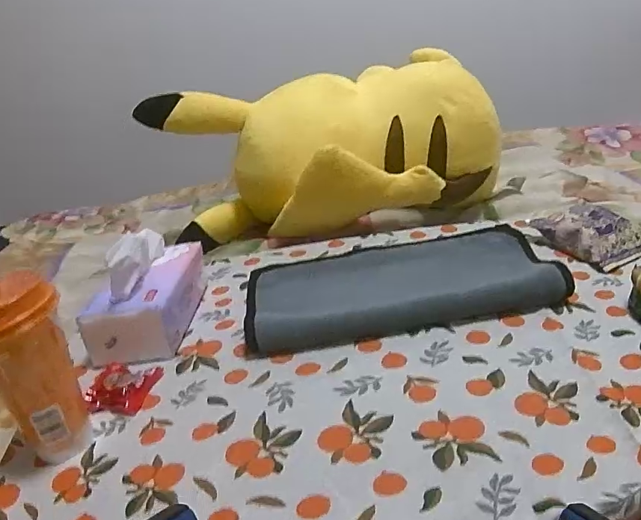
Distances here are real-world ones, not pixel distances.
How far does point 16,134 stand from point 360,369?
1.85 metres

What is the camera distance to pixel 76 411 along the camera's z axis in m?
0.39

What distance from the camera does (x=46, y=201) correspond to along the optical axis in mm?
1885

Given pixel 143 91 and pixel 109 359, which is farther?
pixel 143 91

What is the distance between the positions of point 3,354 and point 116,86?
64.32 inches

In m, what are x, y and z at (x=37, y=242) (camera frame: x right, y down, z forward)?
(-0.512, -0.055, 0.923)

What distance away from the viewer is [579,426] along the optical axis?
33.6 centimetres

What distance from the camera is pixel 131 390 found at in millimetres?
453

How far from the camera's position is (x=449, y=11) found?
5.604ft

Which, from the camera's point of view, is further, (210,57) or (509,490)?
(210,57)

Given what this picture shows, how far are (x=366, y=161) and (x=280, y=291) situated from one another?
10.86 inches

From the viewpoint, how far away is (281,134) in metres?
0.75

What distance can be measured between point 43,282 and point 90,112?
5.324ft

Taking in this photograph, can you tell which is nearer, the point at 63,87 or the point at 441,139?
the point at 441,139

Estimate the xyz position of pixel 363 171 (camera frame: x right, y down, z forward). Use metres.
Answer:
(0.053, -0.113, 0.701)

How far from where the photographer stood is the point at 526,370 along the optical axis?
1.330ft

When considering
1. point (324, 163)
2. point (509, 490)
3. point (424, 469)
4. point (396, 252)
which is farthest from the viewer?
point (324, 163)

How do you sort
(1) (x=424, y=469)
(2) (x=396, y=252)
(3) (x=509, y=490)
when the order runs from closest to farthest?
(3) (x=509, y=490) → (1) (x=424, y=469) → (2) (x=396, y=252)

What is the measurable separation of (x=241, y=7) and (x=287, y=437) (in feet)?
5.39

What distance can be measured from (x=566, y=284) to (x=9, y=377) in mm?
473

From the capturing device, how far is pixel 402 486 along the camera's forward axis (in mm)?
316

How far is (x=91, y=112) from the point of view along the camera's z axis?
178.2cm

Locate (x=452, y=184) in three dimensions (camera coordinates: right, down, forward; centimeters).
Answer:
(18.3, -11.0, 76.9)
